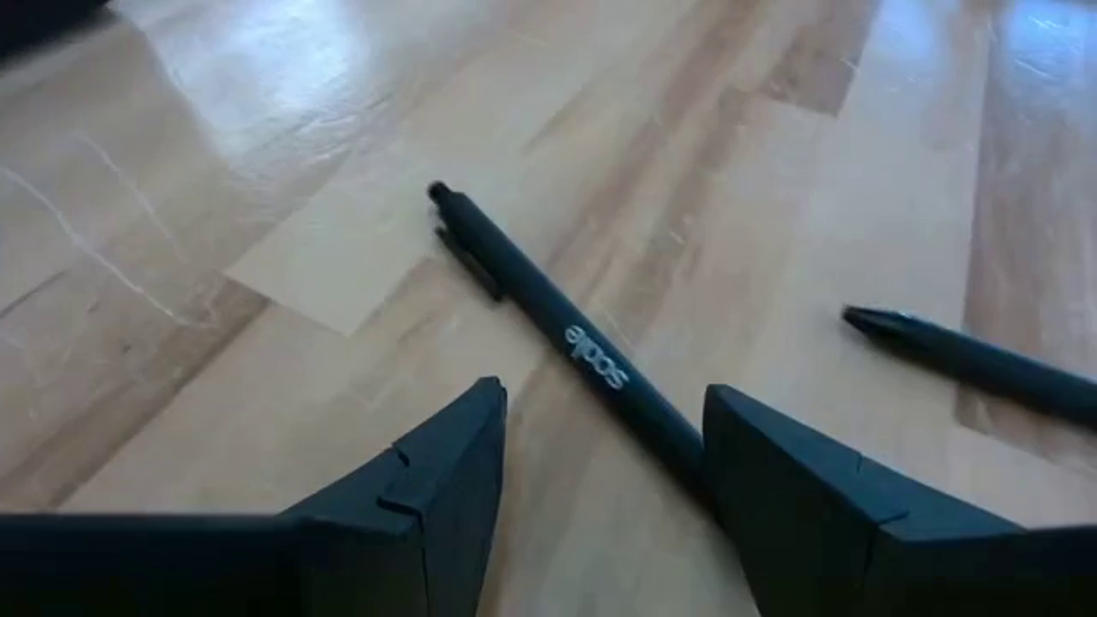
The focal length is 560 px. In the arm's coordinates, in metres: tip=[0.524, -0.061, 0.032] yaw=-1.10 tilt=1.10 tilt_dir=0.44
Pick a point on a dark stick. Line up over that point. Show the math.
Dark stick: at (504, 271)
Where the gripper would land: (596, 449)
Gap right in the image ≈ -0.022 m
Gap up in the image ≈ 0.046 m
Image right, in the arm's axes = (cos(yaw), sin(yaw)) = (cos(-1.10), sin(-1.10)) = (0.454, -0.891)
Image up, in the arm's axes = (-sin(yaw), cos(yaw)) = (0.891, 0.454)
Move = gap right · image right + gap up · image up = -0.022 · (0.454, -0.891) + 0.046 · (0.891, 0.454) = (0.031, 0.040) m
Target = tip + move = (0.524, -0.061) + (0.031, 0.040) = (0.555, -0.021) m
Length of the move = √(0.031² + 0.040²) = 0.051 m
Lined up before the move (within 0.02 m)? 0.051 ≥ 0.02, so no
